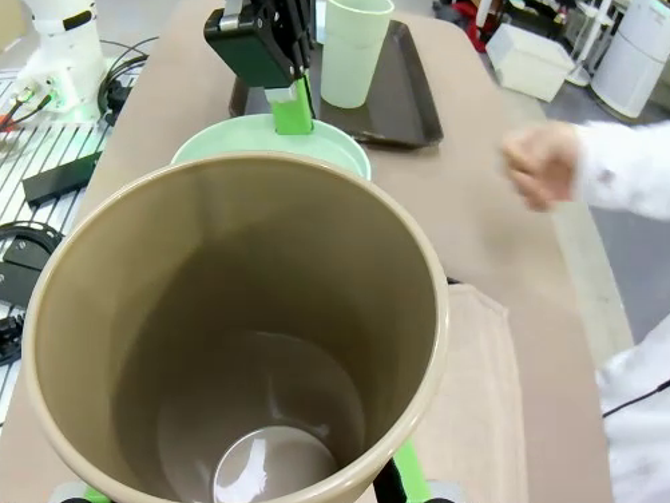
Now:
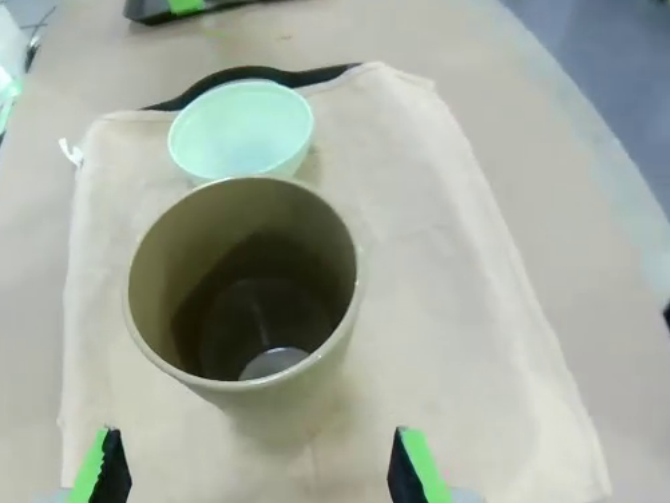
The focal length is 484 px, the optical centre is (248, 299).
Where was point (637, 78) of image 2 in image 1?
[659, 241]
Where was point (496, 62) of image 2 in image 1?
[564, 294]
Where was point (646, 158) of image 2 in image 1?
[644, 325]
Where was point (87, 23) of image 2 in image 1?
[183, 92]
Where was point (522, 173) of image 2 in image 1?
[552, 427]
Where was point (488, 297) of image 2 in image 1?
out of view
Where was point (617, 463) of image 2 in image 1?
out of view
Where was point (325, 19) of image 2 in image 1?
[425, 192]
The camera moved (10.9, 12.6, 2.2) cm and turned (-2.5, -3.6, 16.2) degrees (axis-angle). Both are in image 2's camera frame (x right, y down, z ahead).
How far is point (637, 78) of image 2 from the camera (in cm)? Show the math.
Match in image 1: (659, 241)
Lens distortion: too large to triangulate
Estimated depth ≈ 156.7 cm
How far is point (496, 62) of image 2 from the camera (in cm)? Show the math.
Match in image 1: (564, 294)
Lens distortion: too large to triangulate
Estimated depth ≈ 43.5 cm
